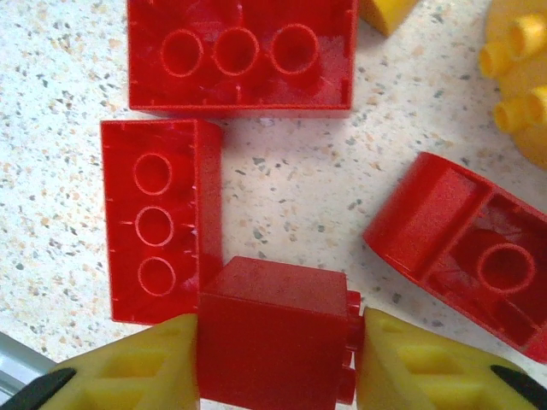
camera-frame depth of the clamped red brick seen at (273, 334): 8 centimetres
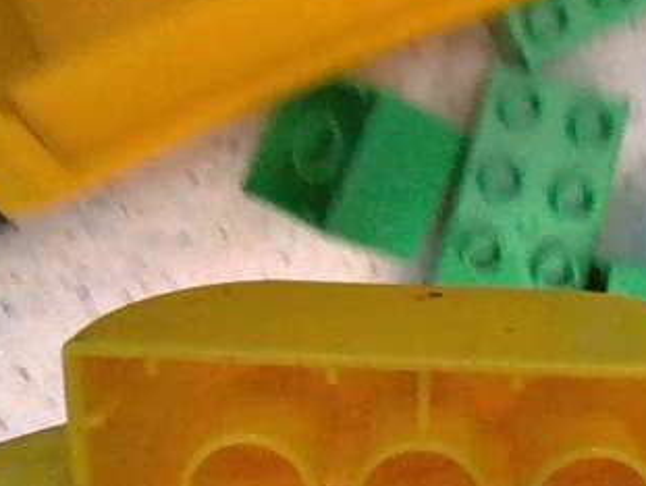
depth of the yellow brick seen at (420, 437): 7 centimetres
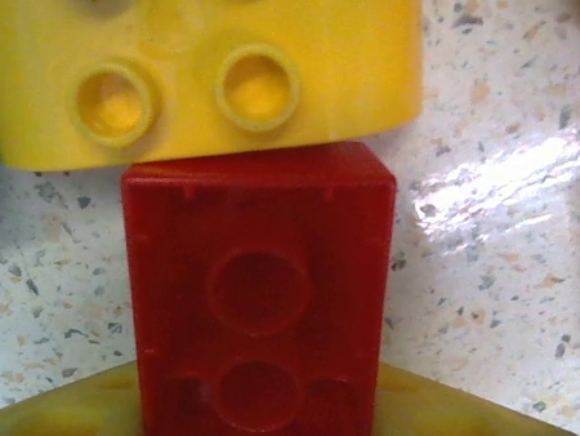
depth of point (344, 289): 6 centimetres
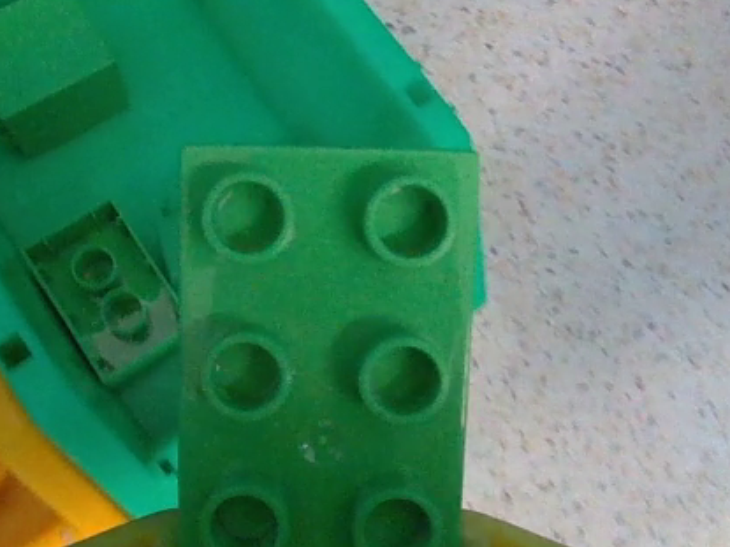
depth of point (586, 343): 25 centimetres
